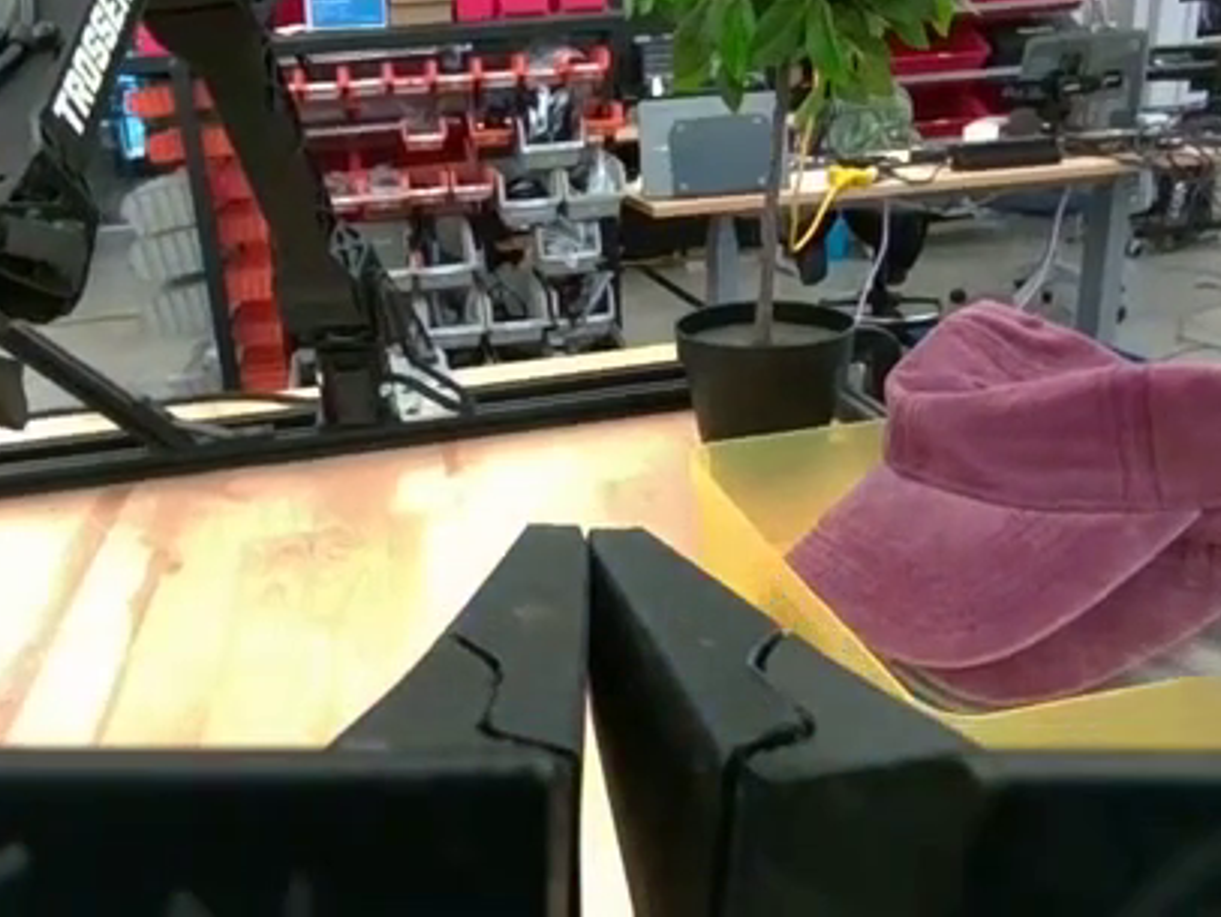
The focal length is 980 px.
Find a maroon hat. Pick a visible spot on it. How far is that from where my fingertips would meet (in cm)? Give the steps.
Where the fingertips would meet: pixel (582, 550), depth ≈ 10.9 cm
Maroon hat: pixel (1084, 512), depth ≈ 36.9 cm
Ahead = object depth − fingertip depth = 36.9 − 10.9 = 26.0 cm
Right of the fingertips ≈ 21.7 cm
Down from the fingertips ≈ 3.0 cm
Distance = √(ahead² + right² + down²) = √(26.0² + 21.7² + 3.0²) = 34.0 cm
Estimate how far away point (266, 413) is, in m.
0.82
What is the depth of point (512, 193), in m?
2.40
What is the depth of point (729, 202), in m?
2.37
